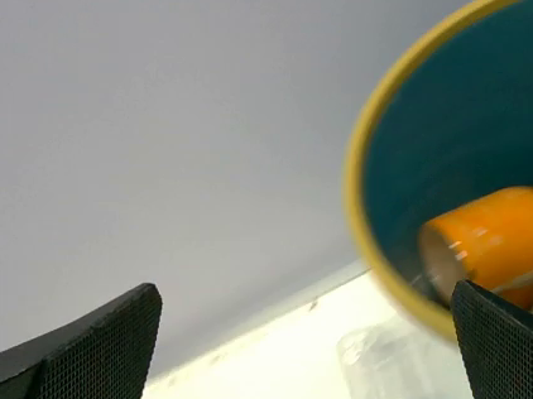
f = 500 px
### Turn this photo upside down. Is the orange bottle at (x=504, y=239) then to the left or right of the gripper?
Left

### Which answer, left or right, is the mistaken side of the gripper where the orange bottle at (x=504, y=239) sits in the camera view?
Left

